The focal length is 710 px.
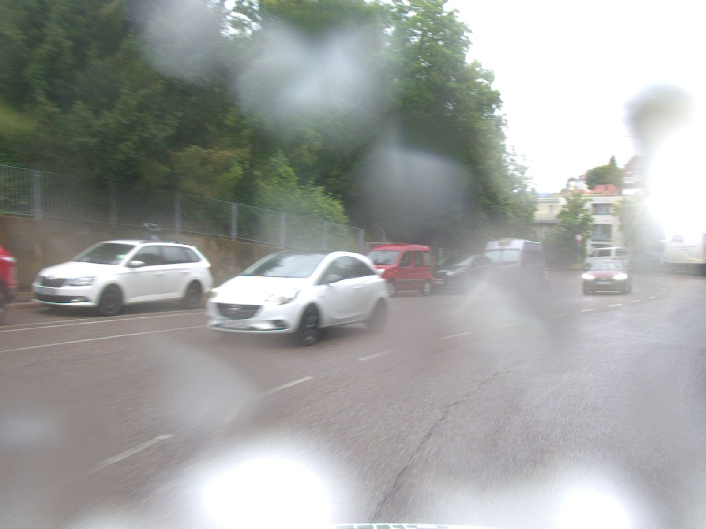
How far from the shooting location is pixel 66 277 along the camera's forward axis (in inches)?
542

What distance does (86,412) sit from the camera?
20.8 feet

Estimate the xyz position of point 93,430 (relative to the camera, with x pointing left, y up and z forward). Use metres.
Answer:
(2.12, -1.29, 5.82)

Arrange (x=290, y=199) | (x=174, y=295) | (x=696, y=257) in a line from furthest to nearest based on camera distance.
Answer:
(x=696, y=257) > (x=290, y=199) > (x=174, y=295)

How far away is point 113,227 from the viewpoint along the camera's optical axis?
19.6 m

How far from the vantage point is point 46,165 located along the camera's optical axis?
20833 millimetres

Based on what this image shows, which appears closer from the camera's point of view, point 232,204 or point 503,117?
point 232,204

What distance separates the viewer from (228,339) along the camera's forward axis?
1129 cm

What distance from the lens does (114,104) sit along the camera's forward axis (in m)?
19.6

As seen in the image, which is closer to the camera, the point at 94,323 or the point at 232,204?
the point at 94,323

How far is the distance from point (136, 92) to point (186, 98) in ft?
4.82

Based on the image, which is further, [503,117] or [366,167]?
[503,117]

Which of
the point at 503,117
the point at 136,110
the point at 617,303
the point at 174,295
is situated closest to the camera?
the point at 174,295

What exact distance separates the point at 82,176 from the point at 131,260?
5820mm

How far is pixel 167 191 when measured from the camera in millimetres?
21517

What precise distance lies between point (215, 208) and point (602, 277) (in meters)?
17.0

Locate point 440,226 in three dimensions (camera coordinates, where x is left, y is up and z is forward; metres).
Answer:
(-4.35, 1.80, 35.53)

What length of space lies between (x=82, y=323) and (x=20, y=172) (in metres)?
8.15

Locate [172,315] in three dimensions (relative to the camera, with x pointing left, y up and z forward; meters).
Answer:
(3.69, -0.99, 14.58)

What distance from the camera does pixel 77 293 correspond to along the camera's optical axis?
13732 mm

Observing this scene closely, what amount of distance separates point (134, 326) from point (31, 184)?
849cm

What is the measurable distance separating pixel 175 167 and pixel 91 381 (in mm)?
12559

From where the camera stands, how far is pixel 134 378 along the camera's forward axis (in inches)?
312
